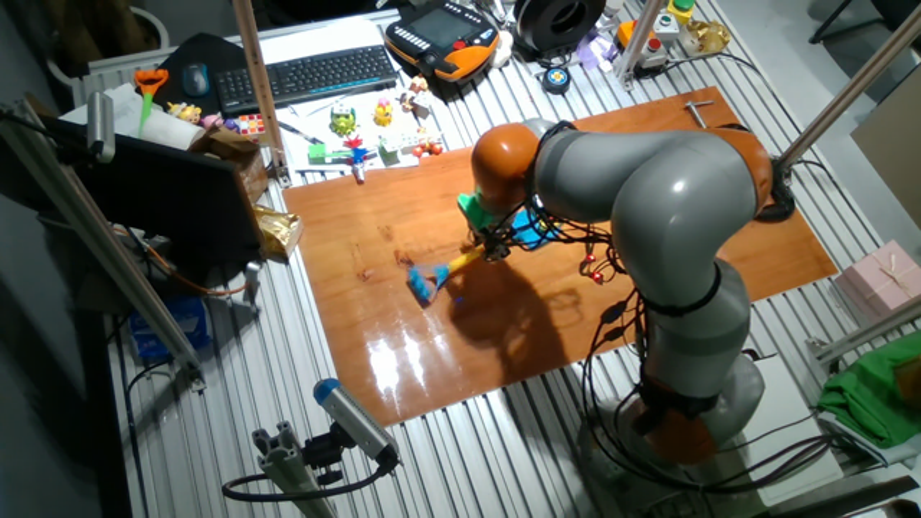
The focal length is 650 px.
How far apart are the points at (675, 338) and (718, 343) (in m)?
0.05
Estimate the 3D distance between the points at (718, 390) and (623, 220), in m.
0.31
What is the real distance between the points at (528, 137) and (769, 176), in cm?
40.8
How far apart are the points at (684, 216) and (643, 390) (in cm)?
33.6
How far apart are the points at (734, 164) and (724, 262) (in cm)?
15.6
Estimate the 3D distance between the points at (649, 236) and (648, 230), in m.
0.007
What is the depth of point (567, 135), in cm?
95.9
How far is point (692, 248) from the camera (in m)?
0.75
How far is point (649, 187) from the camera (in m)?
0.76
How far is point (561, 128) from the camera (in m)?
1.08
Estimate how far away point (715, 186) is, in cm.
74.3
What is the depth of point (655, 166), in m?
0.78
